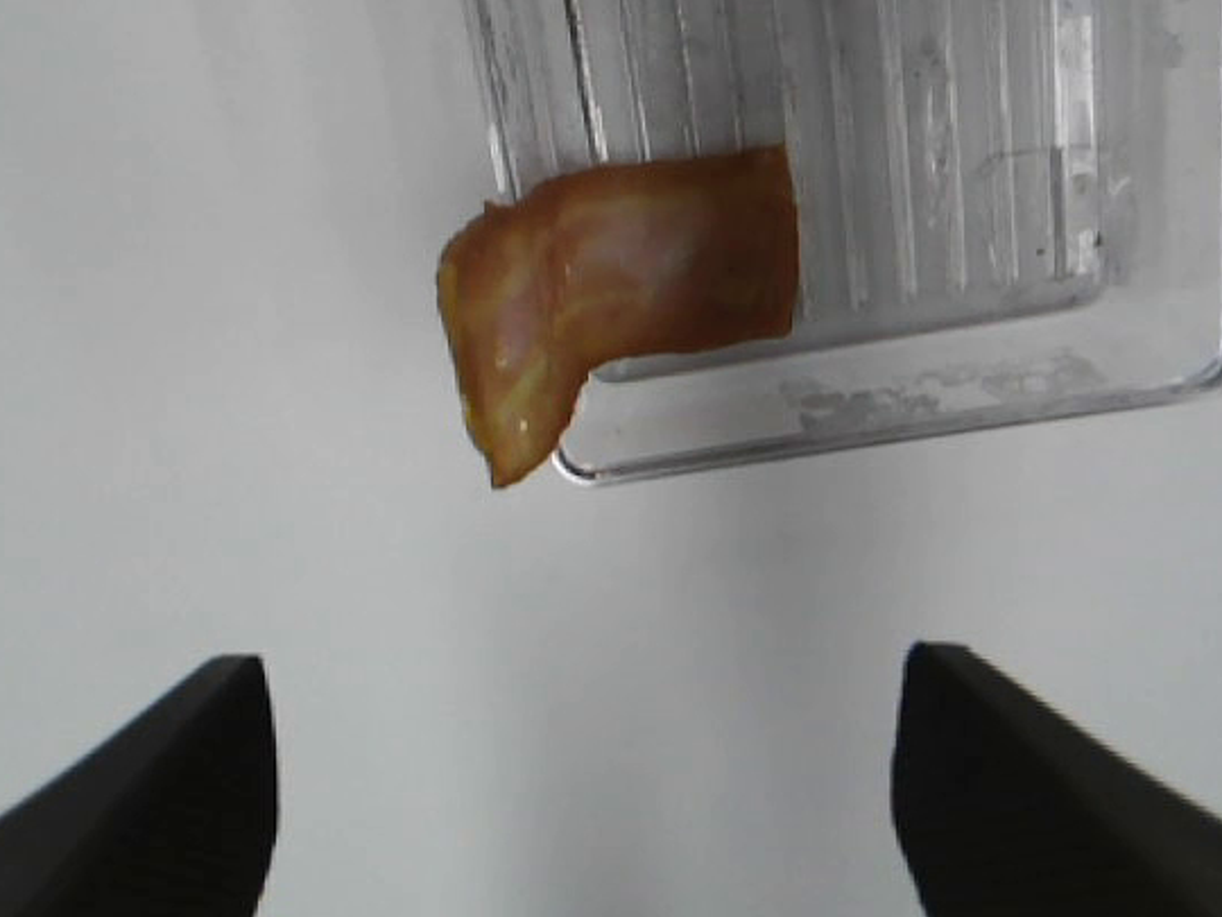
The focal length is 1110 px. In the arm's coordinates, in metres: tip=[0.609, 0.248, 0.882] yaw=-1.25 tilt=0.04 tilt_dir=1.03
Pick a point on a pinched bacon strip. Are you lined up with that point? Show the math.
Pinched bacon strip: at (637, 259)
Where the gripper would land: (587, 407)
Gap right in the picture ≈ 0.010 m
Gap up in the picture ≈ 0.026 m
Picture right, in the arm's axes = (cos(yaw), sin(yaw)) = (cos(-1.25), sin(-1.25)) = (0.315, -0.949)
Picture up, in the arm's axes = (-sin(yaw), cos(yaw)) = (0.949, 0.315)
Move = gap right * picture right + gap up * picture up = 0.010 * (0.315, -0.949) + 0.026 * (0.949, 0.315) = (0.028, -0.001) m
Goal = tip + move = (0.609, 0.248) + (0.028, -0.001) = (0.637, 0.247) m
Length of the move = sqrt(0.028^2 + (-0.001)^2) = 0.028 m
Lined up (within 0.02 m)? 0.028 >= 0.02, so no
